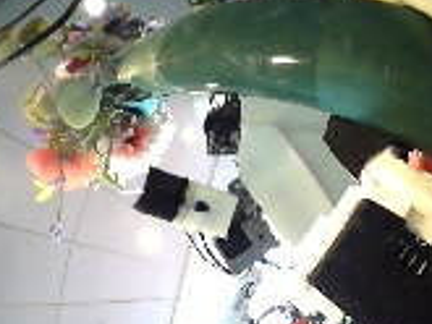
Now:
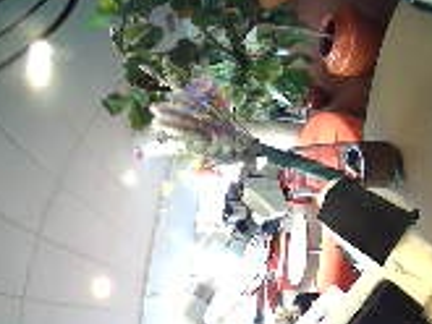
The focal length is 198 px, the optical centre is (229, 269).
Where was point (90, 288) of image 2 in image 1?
[139, 240]
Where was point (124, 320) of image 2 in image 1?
[168, 274]
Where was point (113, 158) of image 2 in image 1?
[173, 112]
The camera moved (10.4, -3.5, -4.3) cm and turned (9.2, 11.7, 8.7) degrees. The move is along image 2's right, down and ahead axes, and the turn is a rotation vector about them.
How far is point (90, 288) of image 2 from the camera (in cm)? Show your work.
In image 1: (139, 240)
Lens distortion: too large to triangulate
Estimated depth ≈ 194.8 cm
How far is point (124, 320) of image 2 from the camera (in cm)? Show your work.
In image 1: (168, 274)
Lens distortion: too large to triangulate
Estimated depth ≈ 249.0 cm
